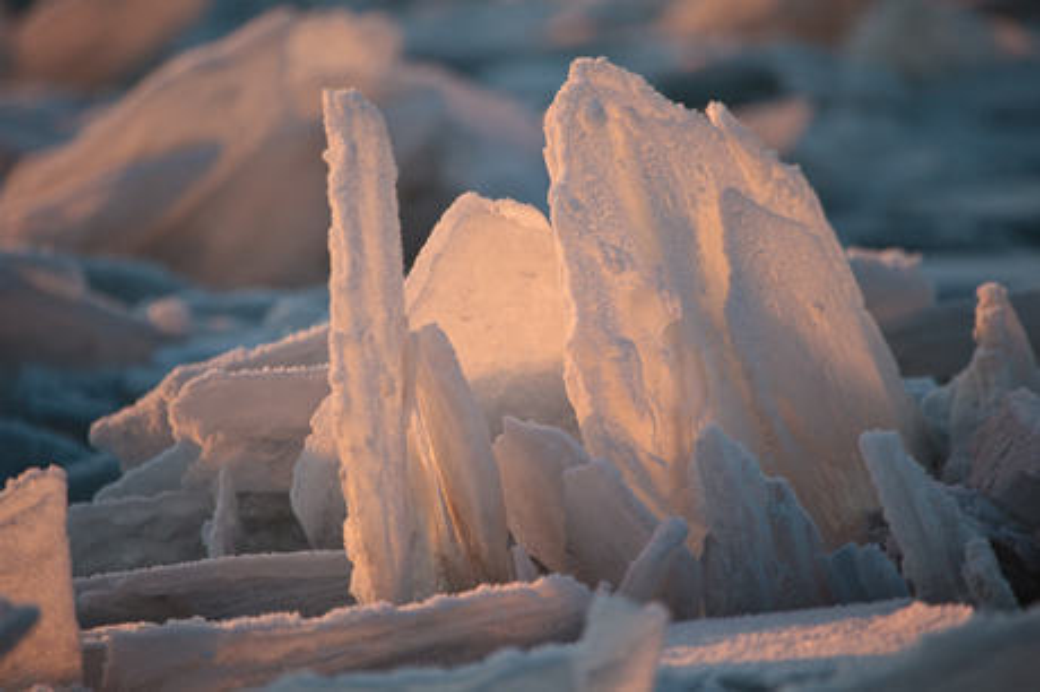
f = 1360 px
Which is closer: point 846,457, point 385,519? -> Point 385,519, it seems.
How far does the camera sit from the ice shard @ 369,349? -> I'd say 1059 millimetres.
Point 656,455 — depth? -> Its depth is about 1200 millimetres.
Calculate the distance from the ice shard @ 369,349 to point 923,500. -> Roughly 451 millimetres in a straight line.
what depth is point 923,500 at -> It's about 1072 millimetres away.
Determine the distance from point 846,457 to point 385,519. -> 495 millimetres
